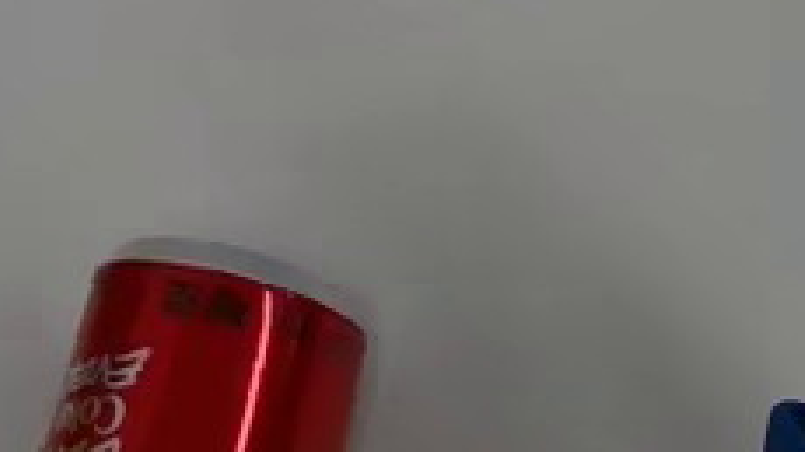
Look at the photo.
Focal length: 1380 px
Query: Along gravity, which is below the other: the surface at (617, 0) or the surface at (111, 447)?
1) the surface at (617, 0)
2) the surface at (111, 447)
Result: 1
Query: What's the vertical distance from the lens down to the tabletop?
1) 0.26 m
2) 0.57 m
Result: 1
